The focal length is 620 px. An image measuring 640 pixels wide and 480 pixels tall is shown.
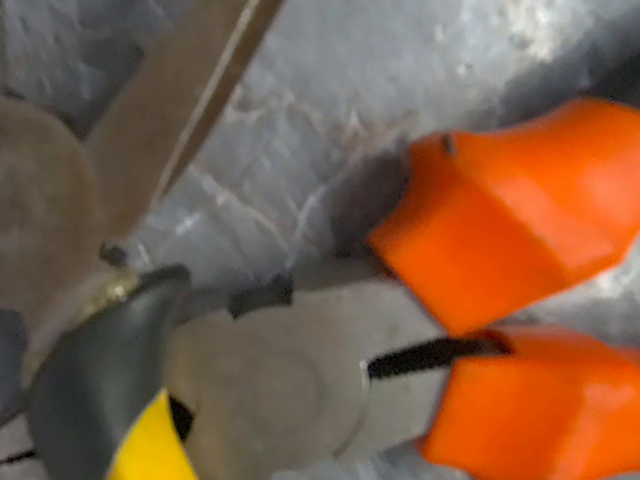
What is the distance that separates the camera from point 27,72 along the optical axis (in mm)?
75

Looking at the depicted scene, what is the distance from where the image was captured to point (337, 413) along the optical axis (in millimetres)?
75

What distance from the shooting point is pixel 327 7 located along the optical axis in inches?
3.21

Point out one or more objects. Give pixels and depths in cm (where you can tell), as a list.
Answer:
- needle-nose pliers [11, 205]
- orange-handled pliers [273, 387]: 7.4 cm

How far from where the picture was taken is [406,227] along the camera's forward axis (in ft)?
0.244

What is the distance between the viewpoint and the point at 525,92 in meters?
0.088

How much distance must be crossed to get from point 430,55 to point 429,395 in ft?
0.130

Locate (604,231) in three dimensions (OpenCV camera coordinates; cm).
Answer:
(2.8, 0.0, 7.2)

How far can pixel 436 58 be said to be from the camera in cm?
8.5

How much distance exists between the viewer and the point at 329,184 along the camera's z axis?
3.35 inches

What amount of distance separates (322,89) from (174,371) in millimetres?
38

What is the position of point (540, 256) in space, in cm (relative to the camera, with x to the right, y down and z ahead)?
(2.2, 0.2, 7.2)

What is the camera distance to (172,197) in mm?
81

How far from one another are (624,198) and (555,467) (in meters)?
0.029
